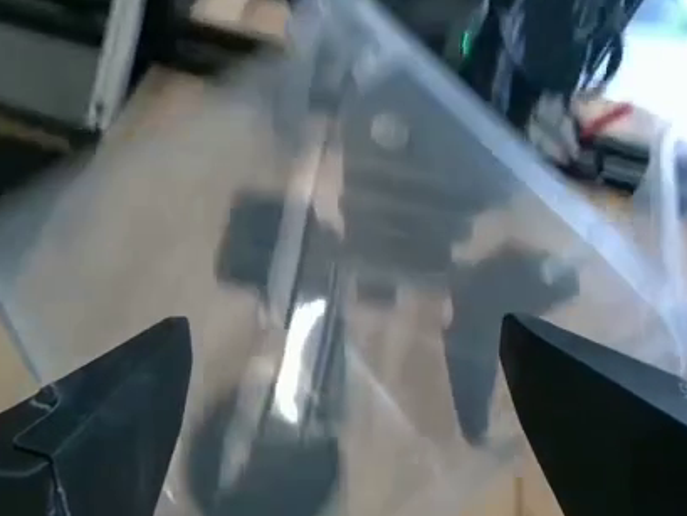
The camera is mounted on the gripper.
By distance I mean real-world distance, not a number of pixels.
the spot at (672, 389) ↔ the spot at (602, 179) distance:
563 mm.
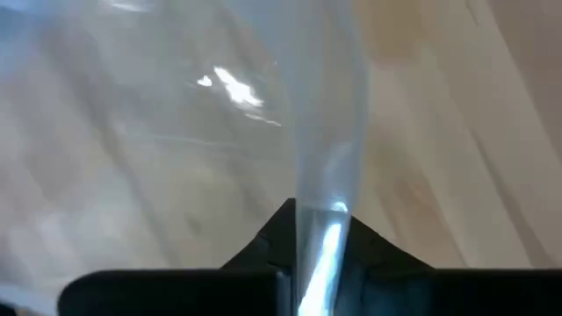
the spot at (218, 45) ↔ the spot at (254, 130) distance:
80 mm.
